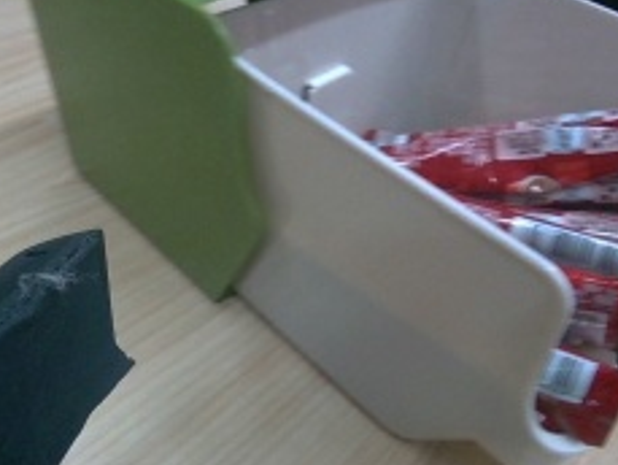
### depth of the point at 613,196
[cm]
19.4 centimetres

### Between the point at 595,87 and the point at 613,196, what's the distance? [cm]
5.4 centimetres

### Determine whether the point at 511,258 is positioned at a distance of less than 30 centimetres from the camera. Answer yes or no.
Yes

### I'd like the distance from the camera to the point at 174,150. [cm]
20.9 centimetres

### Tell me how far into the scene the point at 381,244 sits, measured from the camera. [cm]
15.7 centimetres

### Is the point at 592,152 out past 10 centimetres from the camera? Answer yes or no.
Yes

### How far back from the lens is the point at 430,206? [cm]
13.6 centimetres

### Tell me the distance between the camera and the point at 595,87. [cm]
22.4 centimetres

